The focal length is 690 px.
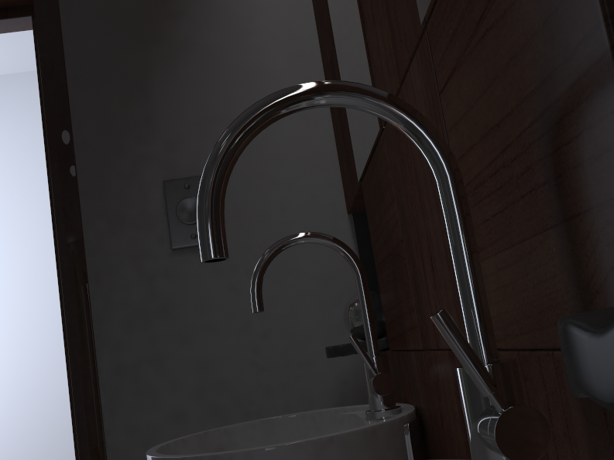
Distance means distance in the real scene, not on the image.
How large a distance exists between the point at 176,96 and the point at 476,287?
1305 mm

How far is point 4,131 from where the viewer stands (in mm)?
3253

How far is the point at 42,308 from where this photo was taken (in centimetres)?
311

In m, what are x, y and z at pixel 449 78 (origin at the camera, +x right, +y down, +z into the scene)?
(0.13, -0.14, 0.62)

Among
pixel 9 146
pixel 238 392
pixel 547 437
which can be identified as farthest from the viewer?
pixel 9 146

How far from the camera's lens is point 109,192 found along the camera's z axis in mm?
1599

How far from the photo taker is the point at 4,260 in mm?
3148

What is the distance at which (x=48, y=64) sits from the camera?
1648mm

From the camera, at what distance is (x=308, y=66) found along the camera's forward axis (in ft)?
5.46

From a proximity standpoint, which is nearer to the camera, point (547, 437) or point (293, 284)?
point (547, 437)

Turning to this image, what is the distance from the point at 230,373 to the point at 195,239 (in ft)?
1.03

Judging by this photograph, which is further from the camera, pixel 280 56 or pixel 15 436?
pixel 15 436

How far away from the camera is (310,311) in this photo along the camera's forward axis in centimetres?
156

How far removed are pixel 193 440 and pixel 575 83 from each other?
3.16 feet

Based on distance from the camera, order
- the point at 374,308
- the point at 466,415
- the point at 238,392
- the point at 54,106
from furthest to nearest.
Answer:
the point at 54,106
the point at 238,392
the point at 374,308
the point at 466,415

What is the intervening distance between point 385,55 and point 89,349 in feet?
3.29

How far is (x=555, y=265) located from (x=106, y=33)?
1.47 metres

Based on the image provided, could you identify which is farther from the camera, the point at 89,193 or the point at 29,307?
the point at 29,307

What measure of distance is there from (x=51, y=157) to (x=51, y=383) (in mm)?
1761

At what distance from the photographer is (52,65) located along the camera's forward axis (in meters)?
1.65

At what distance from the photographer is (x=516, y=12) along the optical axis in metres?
0.45

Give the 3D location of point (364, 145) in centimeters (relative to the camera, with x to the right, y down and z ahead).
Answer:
(10, -14, 115)

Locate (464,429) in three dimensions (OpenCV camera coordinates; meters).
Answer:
(0.17, 0.22, 0.75)
